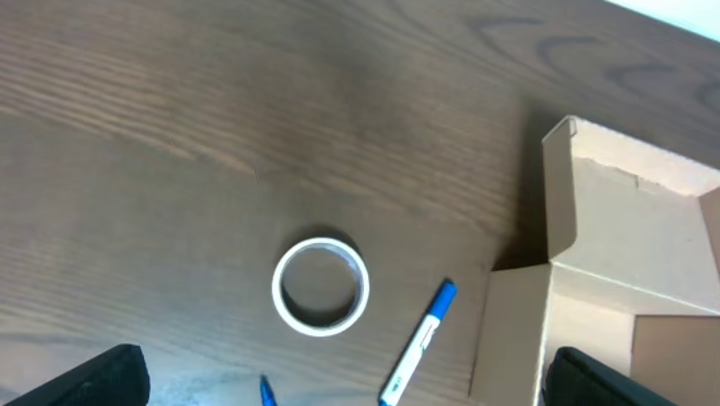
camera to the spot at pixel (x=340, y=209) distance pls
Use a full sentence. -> The camera's distance to the spot at pixel (x=340, y=209) comes out to 445 millimeters.
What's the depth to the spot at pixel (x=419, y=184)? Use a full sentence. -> The z-distance from the camera to the spot at pixel (x=419, y=184) is 472 millimeters.
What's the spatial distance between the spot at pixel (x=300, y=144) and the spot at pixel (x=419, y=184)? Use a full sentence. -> A string stretched from the spot at pixel (x=300, y=144) to the spot at pixel (x=419, y=184) would measure 134 millimeters.
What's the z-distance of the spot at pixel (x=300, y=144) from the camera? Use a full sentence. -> Looking through the camera, the spot at pixel (x=300, y=144) is about 449 millimeters away.
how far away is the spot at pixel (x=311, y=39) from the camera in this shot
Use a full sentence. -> The distance between the lens and the spot at pixel (x=311, y=39) is 477 millimeters.
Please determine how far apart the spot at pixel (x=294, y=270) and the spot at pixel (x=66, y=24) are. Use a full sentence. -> In the real scene, the spot at pixel (x=294, y=270) and the spot at pixel (x=66, y=24) are separated by 329 millimeters, point to point.
